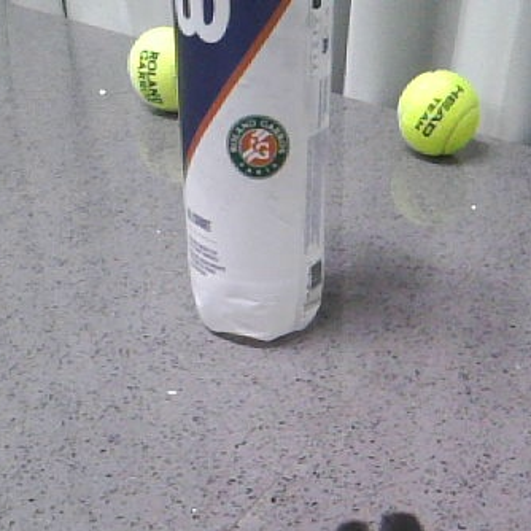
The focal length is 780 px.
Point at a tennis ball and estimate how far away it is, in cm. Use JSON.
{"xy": [439, 107], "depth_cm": 60.8}
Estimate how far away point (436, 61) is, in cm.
72.1
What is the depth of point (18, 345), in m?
0.410
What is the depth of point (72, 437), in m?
0.362
